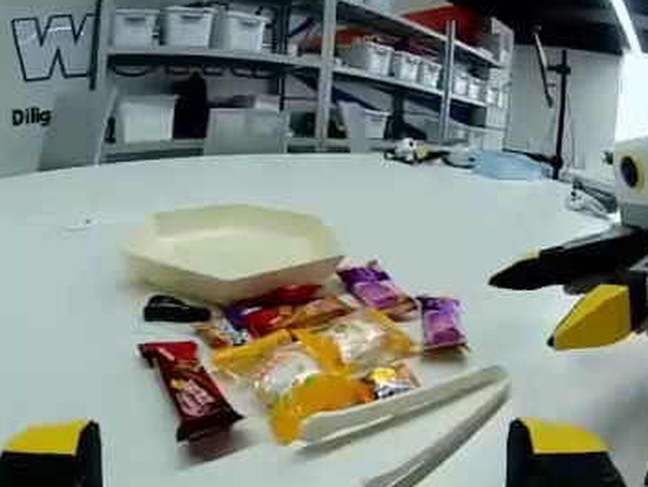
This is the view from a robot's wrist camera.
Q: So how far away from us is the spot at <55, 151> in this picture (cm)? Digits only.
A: 133.9
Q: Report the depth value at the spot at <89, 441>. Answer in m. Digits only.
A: 0.082
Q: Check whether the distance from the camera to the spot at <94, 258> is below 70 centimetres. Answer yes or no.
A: Yes.
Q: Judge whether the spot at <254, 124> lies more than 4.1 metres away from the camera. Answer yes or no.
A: No.
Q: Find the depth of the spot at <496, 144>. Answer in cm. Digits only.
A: 449.3
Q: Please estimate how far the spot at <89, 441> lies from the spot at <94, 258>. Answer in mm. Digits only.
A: 329
